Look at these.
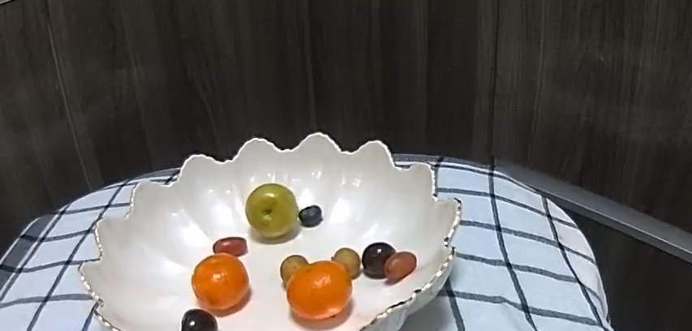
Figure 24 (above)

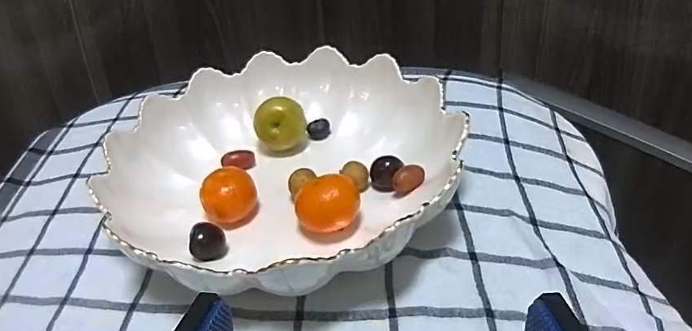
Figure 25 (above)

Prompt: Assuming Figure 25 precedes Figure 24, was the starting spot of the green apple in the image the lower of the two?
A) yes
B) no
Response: B)

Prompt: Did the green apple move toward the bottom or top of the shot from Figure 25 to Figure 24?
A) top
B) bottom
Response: B)

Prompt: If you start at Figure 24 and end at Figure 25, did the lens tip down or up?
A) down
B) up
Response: A)

